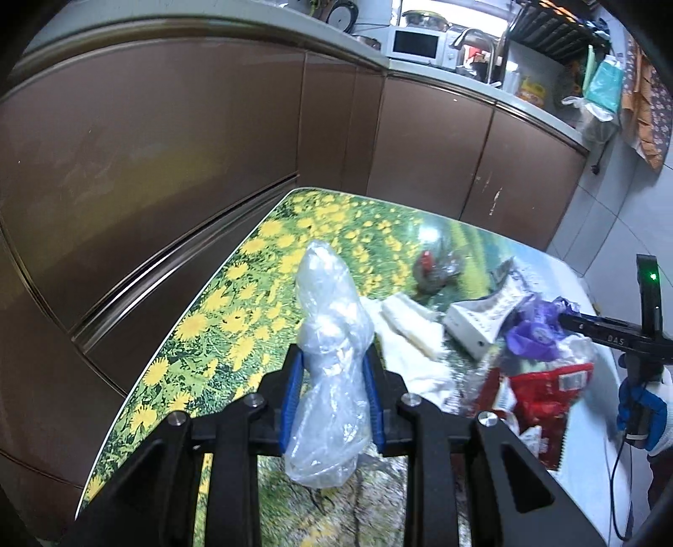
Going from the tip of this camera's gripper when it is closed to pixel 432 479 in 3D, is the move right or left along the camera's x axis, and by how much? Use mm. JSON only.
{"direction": "right", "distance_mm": 22}

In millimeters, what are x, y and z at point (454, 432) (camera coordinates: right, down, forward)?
(35, 43, 60)

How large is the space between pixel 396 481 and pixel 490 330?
0.147m

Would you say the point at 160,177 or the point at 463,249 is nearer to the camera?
the point at 160,177

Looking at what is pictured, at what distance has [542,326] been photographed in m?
0.171

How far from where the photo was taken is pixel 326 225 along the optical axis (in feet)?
1.159

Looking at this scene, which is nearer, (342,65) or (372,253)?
(372,253)

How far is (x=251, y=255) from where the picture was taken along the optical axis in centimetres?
29.4

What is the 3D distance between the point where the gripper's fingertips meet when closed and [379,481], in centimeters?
10.4

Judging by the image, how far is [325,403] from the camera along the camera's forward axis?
0.086 metres

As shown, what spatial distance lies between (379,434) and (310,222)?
322 millimetres

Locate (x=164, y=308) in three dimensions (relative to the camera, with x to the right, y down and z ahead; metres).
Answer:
(-0.270, 0.040, 0.350)

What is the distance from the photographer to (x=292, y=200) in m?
0.405

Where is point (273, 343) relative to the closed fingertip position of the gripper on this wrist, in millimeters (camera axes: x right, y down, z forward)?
(-50, 16, 81)

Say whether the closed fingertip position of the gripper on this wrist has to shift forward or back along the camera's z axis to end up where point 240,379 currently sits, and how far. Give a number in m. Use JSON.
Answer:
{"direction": "forward", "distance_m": 0.054}

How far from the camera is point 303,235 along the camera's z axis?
332 millimetres

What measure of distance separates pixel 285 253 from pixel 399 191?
3.072ft

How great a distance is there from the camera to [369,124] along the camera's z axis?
0.863 m

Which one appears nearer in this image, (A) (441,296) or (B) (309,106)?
(A) (441,296)

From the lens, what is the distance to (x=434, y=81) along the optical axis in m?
0.713

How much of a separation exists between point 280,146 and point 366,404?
1.711 ft

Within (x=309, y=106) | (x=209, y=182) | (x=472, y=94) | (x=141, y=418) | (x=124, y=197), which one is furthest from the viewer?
(x=472, y=94)

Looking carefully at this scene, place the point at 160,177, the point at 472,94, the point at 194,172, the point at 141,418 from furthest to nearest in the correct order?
the point at 472,94
the point at 194,172
the point at 160,177
the point at 141,418

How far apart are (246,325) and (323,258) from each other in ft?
0.409

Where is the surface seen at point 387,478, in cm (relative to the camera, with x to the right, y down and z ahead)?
(3.7, 13.3, 13.7)

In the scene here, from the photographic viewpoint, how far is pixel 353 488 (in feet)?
0.429

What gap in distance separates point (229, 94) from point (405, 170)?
0.879 m
